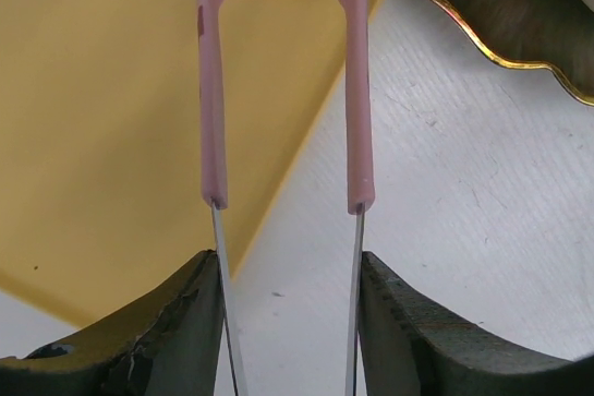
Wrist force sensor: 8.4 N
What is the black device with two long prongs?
Gripper
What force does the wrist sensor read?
8.4 N
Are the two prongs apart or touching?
Apart
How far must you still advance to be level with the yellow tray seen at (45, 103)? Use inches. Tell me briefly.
Estimated 5.5 in.
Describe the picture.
A robot gripper with two pink-covered fingers points over a scuffed white surface, with a flat yellow object on the left and part of a dark, wavy, gold-rimmed item at the top right.
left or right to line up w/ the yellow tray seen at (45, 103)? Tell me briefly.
Left!
